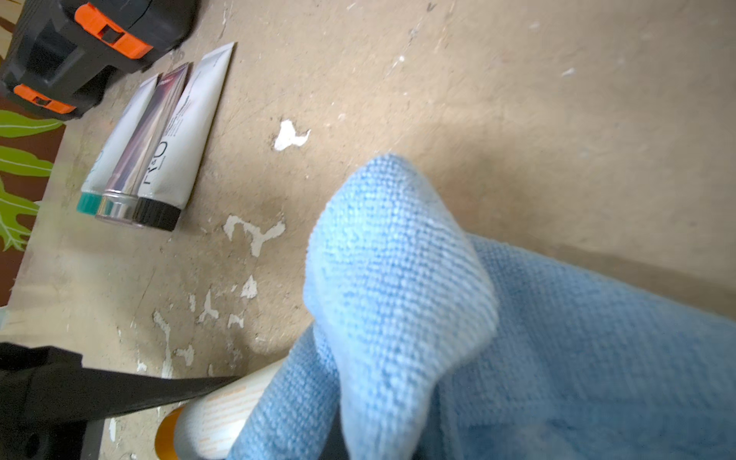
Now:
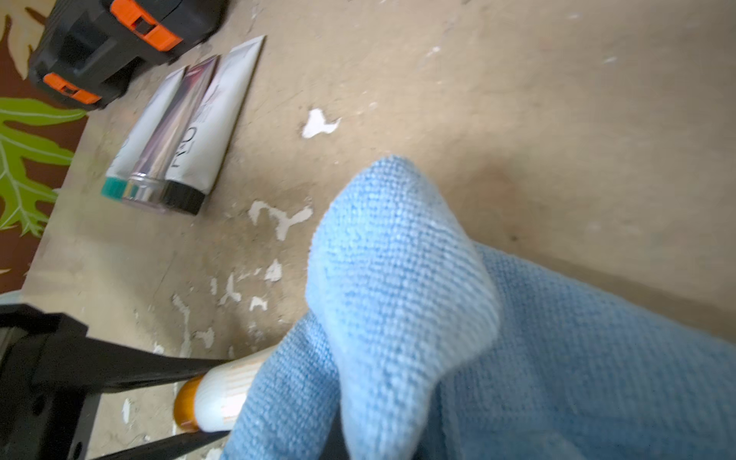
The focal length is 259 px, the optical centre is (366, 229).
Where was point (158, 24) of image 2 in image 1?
[125, 32]
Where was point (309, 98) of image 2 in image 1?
[280, 109]
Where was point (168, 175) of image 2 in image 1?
[140, 192]
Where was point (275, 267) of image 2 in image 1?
[251, 284]
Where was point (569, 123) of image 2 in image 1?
[529, 138]
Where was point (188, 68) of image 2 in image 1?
[160, 76]
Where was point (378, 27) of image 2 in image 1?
[346, 34]
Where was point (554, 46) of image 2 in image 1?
[515, 57]
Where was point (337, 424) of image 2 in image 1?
on the gripper
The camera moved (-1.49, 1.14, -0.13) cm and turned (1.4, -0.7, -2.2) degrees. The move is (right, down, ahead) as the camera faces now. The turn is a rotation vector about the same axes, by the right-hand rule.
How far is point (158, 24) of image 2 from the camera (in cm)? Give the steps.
Match in image 1: (125, 32)
Lens distortion: small, but non-square pixels can throw off triangulation
Depth ≈ 26.7 cm
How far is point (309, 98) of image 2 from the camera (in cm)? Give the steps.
Match in image 1: (280, 109)
Lens distortion: small, but non-square pixels can throw off triangulation
Depth ≈ 18.8 cm
